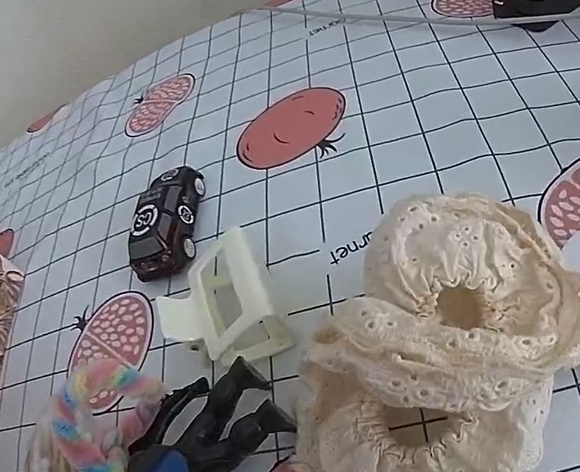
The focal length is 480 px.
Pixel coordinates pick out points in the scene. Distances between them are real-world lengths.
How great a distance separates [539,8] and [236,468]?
0.31 meters

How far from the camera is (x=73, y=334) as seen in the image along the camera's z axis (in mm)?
266

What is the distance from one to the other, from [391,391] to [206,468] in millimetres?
86

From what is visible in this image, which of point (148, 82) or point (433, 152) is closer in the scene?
point (433, 152)

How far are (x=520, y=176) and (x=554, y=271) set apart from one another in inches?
3.39

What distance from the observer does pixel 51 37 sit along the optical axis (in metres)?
0.48

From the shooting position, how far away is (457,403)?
11.3 centimetres

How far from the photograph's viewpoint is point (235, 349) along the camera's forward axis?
0.19m

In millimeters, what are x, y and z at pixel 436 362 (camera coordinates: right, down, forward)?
(38, 33, 117)

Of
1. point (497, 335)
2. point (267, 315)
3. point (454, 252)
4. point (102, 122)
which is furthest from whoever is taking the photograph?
point (102, 122)

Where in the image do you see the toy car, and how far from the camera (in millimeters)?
[166,221], 245 millimeters

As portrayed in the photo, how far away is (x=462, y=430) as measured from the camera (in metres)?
0.12

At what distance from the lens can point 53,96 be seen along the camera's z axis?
0.55 metres

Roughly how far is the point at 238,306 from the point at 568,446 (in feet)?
0.45

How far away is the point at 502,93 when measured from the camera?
0.24 metres

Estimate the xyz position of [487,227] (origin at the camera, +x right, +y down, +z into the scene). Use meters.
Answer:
(0.061, -0.004, 0.141)

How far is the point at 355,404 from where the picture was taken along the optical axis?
15.1cm

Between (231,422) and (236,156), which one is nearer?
(231,422)
